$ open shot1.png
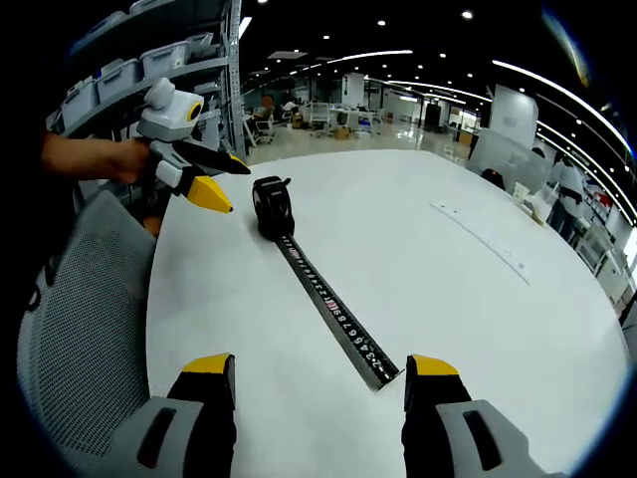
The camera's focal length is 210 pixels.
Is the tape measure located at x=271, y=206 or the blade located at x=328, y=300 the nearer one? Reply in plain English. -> Comparing the tape measure located at x=271, y=206 with the blade located at x=328, y=300, the nearer to the camera is the blade.
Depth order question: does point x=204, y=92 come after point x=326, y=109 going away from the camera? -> No
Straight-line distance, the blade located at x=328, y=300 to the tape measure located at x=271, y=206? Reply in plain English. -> The distance separating the blade located at x=328, y=300 and the tape measure located at x=271, y=206 is roughly 15.8 cm.
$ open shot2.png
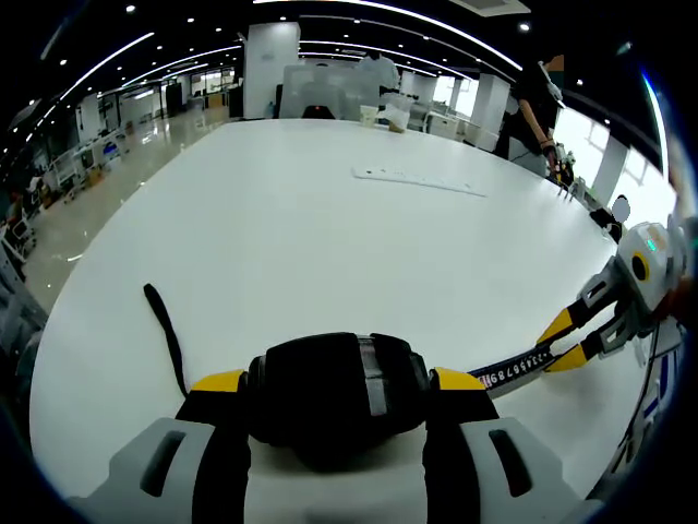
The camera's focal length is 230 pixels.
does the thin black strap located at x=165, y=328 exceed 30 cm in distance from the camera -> No
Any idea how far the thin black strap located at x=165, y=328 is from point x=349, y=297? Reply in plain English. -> A string stretched from the thin black strap located at x=165, y=328 to point x=349, y=297 would measure 17.4 cm.
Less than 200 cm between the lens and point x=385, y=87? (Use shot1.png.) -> No
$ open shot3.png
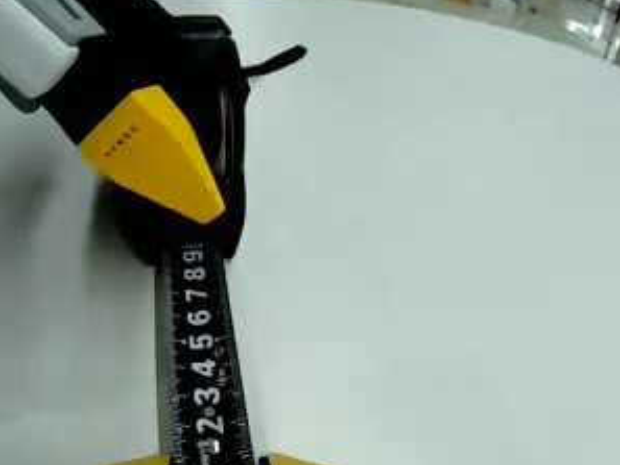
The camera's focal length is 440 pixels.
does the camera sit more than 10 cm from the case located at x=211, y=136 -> Yes
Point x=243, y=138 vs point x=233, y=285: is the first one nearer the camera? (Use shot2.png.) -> No
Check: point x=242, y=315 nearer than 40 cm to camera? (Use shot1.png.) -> Yes
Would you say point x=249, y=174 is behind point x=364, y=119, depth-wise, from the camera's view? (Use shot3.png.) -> No
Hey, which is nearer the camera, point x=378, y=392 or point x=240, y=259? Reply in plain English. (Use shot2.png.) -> Point x=378, y=392 and point x=240, y=259 differ in depth, and the closer of them is point x=378, y=392.
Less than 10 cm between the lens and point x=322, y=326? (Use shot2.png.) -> No
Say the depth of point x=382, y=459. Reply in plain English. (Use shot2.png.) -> The camera sees point x=382, y=459 at a depth of 11.3 cm.
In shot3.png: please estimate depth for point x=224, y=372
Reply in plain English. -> The range from the camera to point x=224, y=372 is 12.7 cm.
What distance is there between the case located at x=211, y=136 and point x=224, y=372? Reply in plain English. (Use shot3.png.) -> The 3D distance between the case located at x=211, y=136 and point x=224, y=372 comes to 8.8 cm.
